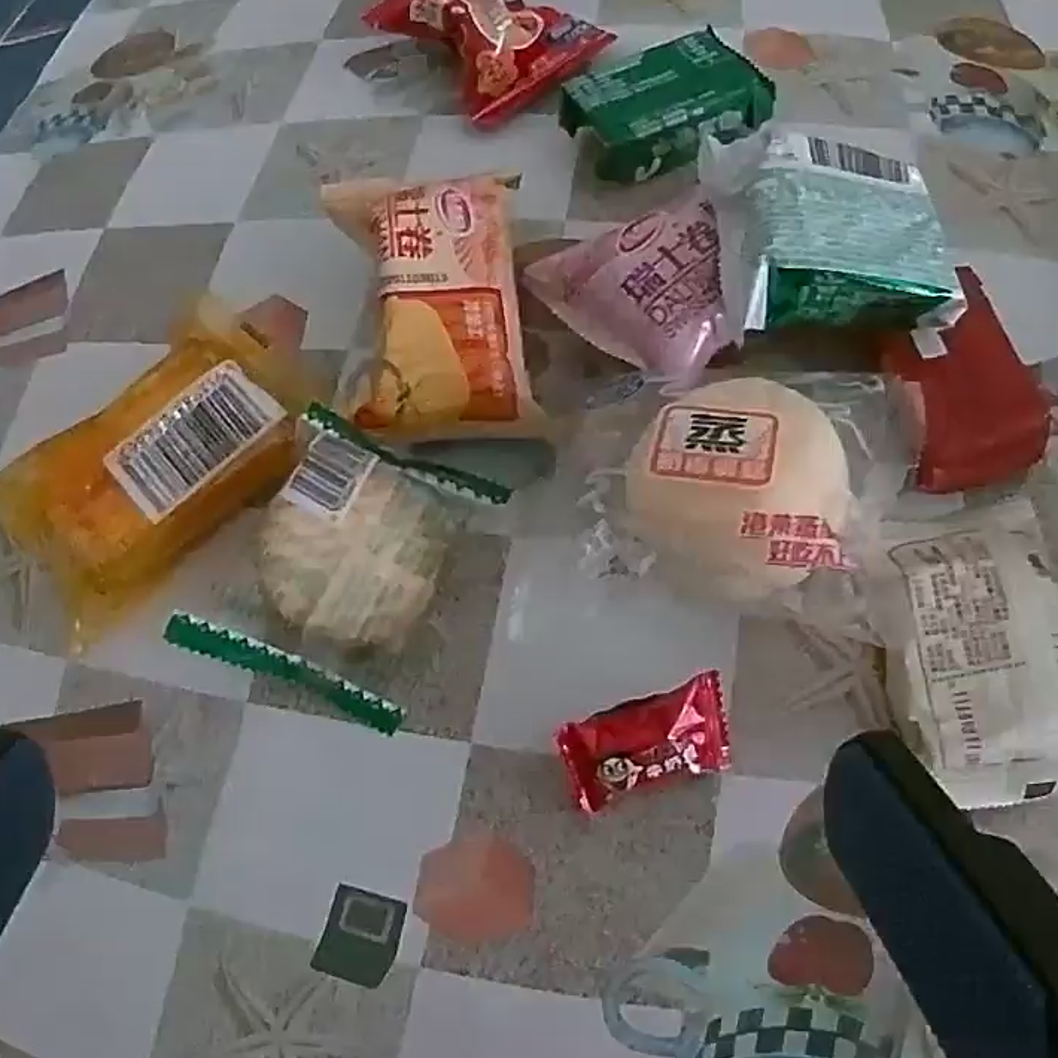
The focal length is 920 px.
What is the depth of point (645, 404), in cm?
24.2
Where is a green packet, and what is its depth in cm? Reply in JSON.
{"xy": [647, 113], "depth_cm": 30.1}
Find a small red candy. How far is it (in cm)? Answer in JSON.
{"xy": [672, 732], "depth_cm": 20.7}
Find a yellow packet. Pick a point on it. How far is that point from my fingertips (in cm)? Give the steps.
Where the fingertips would meet: pixel (431, 714), depth: about 13.1 cm
Yellow packet: pixel (134, 483), depth: about 25.3 cm
Ahead = object depth - fingertip depth = 25.3 - 13.1 = 12.2 cm
Right of the fingertips: about -8.5 cm
Down from the fingertips: about -3.3 cm
Straight-line distance = sqrt(ahead^2 + right^2 + down^2) = sqrt(12.2^2 + (-8.5)^2 + (-3.3)^2) = 15.2 cm
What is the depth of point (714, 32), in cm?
32.2
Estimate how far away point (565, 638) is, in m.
0.244
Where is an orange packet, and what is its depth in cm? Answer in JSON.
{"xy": [449, 370], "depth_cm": 25.6}
